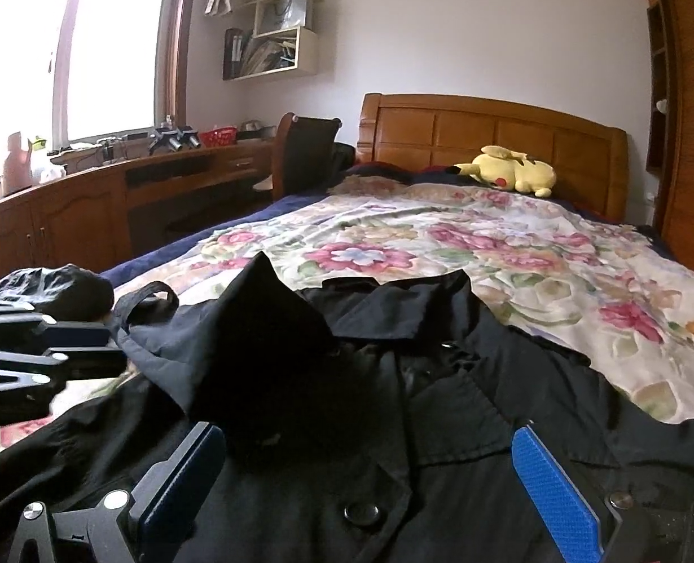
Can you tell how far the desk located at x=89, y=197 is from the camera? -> 0.97 m
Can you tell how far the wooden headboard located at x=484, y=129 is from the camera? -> 1.59 m
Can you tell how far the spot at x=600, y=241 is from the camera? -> 0.97 m
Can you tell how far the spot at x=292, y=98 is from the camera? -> 2.01 m
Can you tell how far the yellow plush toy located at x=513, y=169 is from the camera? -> 1.44 m
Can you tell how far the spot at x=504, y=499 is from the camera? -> 0.18 m
